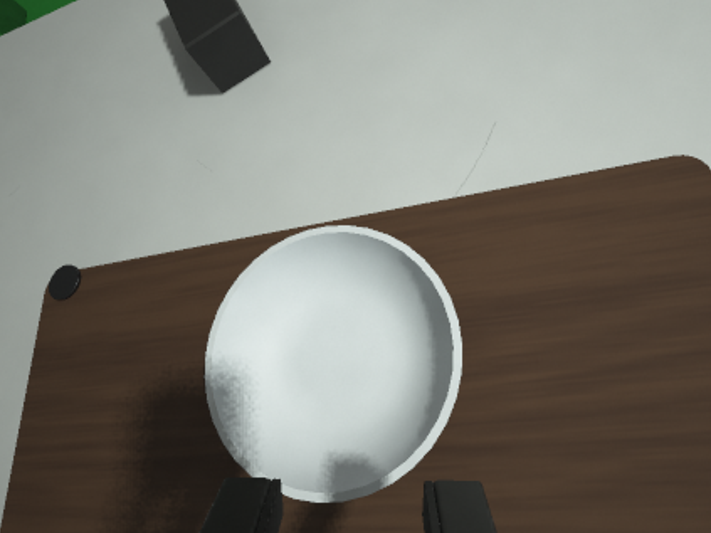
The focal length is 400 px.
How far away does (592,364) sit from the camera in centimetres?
14.4

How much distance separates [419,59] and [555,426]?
188 mm

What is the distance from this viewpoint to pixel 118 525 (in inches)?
7.11

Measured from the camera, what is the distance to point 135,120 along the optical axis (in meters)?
0.267

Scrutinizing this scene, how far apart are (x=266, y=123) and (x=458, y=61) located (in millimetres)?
109

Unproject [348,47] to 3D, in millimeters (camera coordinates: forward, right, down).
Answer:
(233, -3, -124)

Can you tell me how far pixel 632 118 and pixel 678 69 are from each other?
30 mm

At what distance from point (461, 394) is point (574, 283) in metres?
0.063

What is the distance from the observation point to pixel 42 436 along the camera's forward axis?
20.8 cm

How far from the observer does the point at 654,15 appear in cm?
18.3

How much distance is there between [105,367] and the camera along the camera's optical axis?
0.210 metres

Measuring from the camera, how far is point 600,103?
0.177 meters

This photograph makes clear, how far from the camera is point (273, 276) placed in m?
0.177

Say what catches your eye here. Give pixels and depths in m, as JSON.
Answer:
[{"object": "block", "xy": [209, 21], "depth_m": 0.220}, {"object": "coin", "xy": [64, 283], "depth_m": 0.234}, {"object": "bowl", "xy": [333, 364], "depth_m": 0.170}]

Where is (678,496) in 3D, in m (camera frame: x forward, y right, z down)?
(0.125, 0.107, 0.076)
